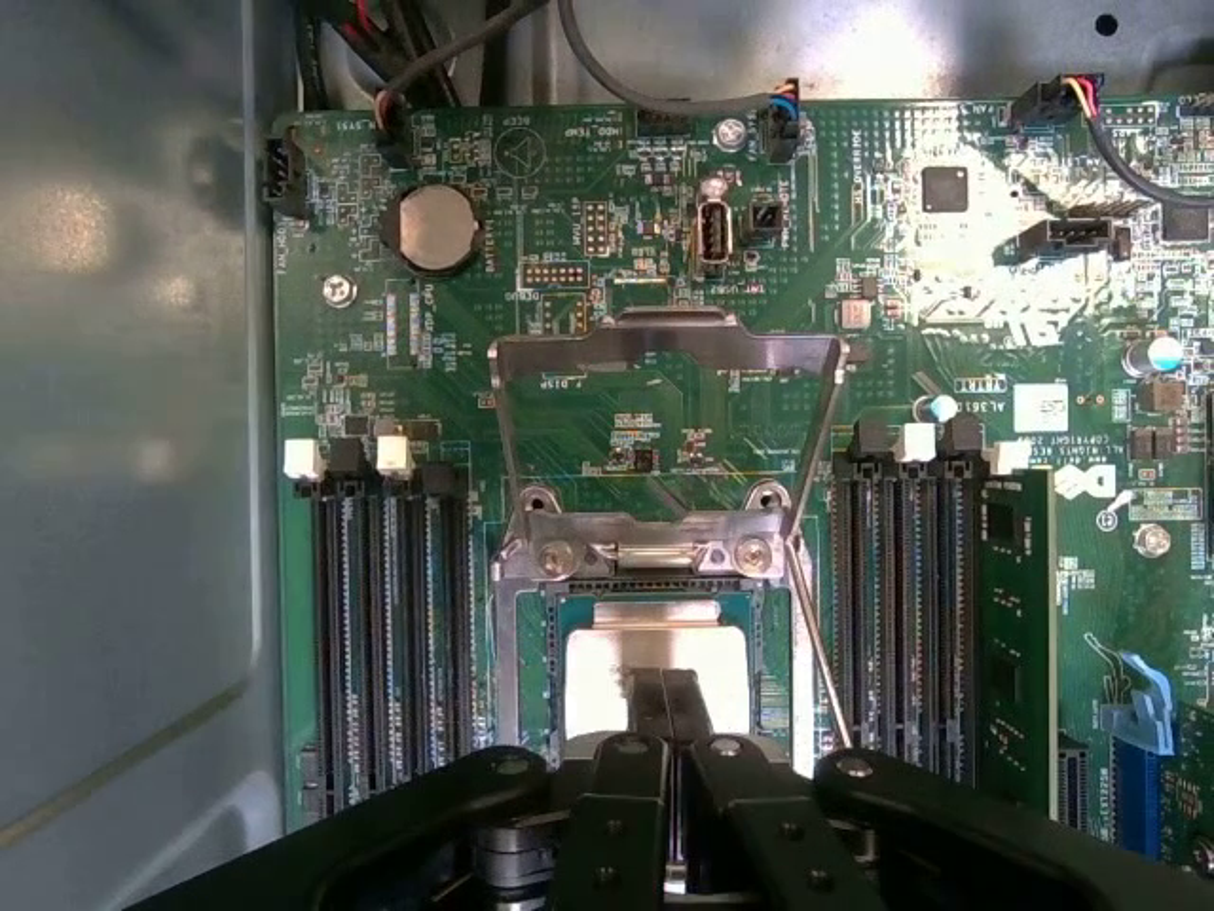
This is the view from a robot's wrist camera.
Query: Suppose a robot drags the green motherboard at (x=1013, y=577) a little to the right. Relative to the image, is that toward the centre or away from the centre?
(A) away from the centre
(B) toward the centre
Result: A
Query: Moving the green motherboard at (x=1013, y=577) which way, left or right, would make it less off-centre in the picture?
(A) right
(B) left
Result: B
